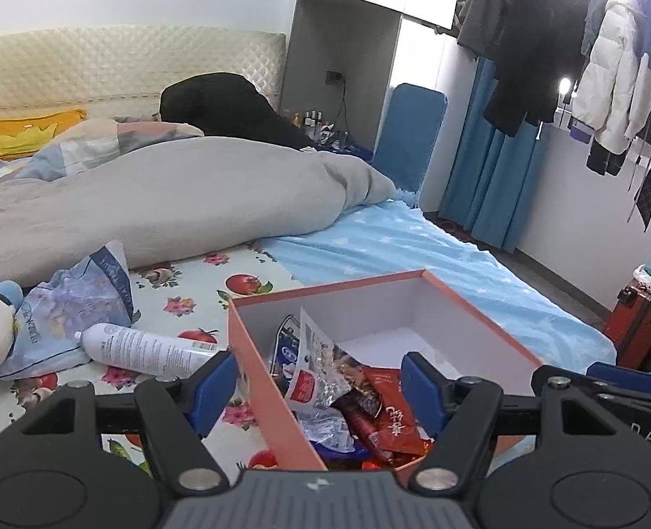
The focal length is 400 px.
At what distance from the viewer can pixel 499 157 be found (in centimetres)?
227.0

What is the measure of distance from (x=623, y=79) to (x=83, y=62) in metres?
2.185

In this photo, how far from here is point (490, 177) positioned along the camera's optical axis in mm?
2369

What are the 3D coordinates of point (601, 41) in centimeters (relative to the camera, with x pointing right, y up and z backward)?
(90.5, 72.9, -92.6)

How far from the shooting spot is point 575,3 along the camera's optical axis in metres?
1.050

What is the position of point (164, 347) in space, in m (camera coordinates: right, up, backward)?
(-0.213, -0.109, -0.494)

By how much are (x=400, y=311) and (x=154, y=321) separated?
0.413m

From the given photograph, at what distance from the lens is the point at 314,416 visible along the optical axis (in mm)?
422

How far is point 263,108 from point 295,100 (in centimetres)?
99.2

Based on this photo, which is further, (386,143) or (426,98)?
(386,143)

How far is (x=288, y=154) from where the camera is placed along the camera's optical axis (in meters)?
1.137

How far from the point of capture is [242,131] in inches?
49.85

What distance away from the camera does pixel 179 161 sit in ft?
3.112

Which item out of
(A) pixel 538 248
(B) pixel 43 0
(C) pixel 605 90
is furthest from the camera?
(A) pixel 538 248

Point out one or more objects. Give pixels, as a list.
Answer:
- orange box [262,359]

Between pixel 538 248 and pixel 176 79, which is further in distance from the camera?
pixel 538 248

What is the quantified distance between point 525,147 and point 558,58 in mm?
998

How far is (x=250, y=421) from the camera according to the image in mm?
479
